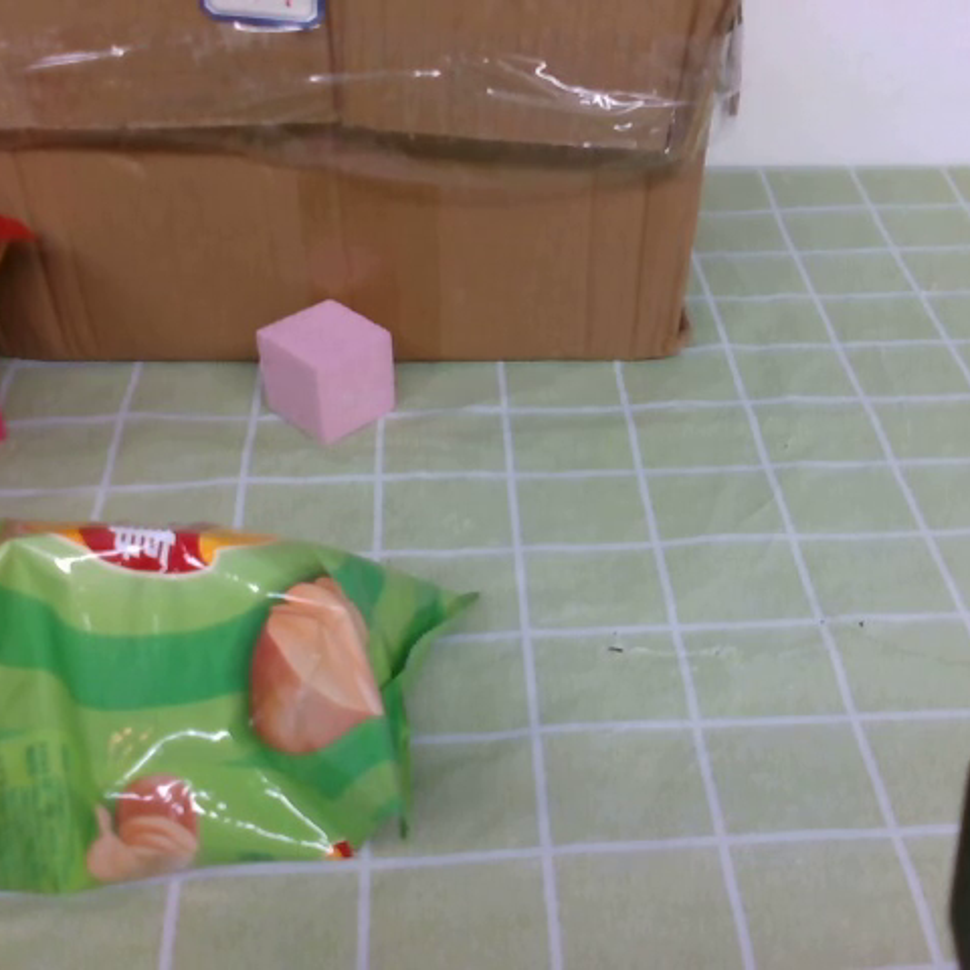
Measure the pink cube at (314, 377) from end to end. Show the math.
Actual size ≈ 5.3 cm
Edges: (267, 398), (390, 345)
Size in pixels = √((390 - 267)² + (398 - 345)²) = 134 px
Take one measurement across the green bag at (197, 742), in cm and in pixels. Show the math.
Actual size ≈ 8.9 cm
Edges: (197, 532), (197, 865)
Size in pixels = 865 - 532 = 333 px
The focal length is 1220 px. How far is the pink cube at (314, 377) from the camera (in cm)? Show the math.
Depth = focal length · actual size / size in pixels = 1220 · 5.3 / 134 = 48.3 cm
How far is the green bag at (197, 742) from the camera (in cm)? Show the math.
Depth = focal length · actual size / size in pixels = 1220 · 8.9 / 333 = 32.6 cm
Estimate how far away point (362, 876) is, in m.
0.333
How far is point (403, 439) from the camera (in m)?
0.473
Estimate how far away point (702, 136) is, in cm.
44.5
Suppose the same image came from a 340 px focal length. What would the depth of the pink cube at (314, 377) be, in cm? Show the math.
Depth = focal length · actual size / size in pixels = 340 · 5.3 / 134 = 13.4 cm
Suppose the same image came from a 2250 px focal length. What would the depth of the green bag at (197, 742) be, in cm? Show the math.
Depth = focal length · actual size / size in pixels = 2250 · 8.9 / 333 = 60.1 cm
